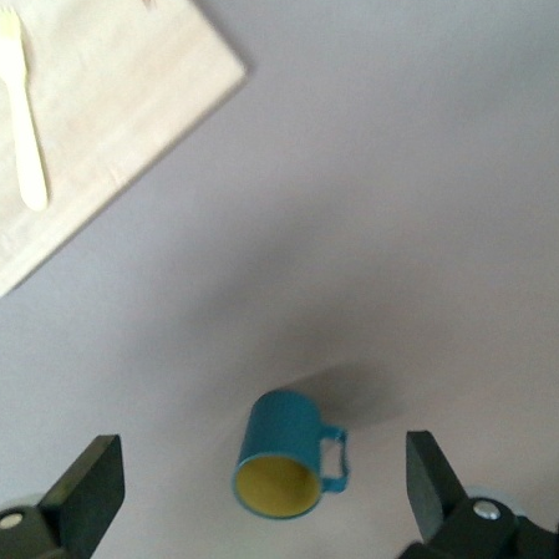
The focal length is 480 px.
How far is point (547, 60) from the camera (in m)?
0.38
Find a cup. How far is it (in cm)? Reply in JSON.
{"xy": [279, 483], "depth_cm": 44.2}
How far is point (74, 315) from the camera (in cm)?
47.9
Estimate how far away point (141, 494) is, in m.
0.56
